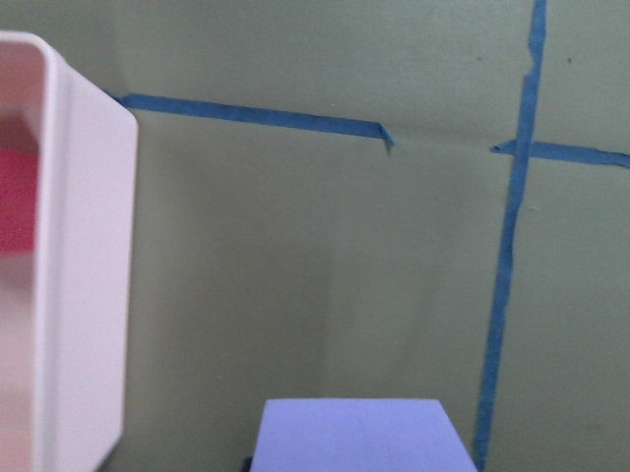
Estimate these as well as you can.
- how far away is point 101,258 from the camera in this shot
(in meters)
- 0.258 m
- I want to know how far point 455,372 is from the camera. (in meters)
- 0.298 m
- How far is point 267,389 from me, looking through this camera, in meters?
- 0.305 m
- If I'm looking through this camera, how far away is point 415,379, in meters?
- 0.299 m
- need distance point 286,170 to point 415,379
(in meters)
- 0.161 m
